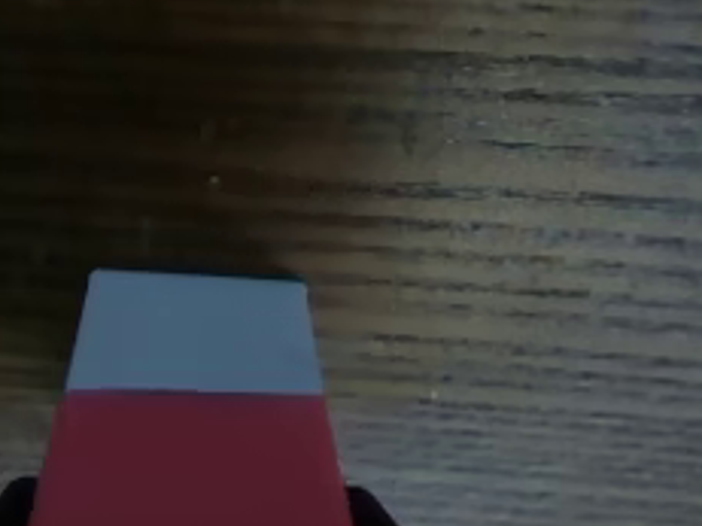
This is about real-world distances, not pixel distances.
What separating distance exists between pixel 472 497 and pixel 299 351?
45 mm

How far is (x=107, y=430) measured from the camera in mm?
88

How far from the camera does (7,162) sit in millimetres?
109

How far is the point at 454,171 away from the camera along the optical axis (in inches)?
4.61

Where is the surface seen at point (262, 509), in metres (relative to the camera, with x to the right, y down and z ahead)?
(-0.007, 0.020, 0.082)

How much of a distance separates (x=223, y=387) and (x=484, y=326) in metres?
0.042

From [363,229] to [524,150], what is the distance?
0.020 metres

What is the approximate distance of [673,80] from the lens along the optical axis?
11.6cm

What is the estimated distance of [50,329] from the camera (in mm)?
119

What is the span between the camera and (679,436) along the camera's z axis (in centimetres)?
13.8

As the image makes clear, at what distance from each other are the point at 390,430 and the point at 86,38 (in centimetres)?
6.4

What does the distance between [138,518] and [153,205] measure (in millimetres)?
44

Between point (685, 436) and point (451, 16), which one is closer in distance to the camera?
point (451, 16)

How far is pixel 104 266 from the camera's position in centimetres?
11.6

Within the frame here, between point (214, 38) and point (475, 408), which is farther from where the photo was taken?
point (475, 408)

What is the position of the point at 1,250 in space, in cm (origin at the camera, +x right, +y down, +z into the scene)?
(-4.2, -0.1, 11.4)

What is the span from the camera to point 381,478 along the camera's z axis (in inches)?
5.34

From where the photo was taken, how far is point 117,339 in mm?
103

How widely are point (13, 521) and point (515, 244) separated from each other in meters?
0.066

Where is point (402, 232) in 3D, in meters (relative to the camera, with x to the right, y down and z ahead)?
(0.006, -0.004, 0.120)

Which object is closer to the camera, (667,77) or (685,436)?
(667,77)
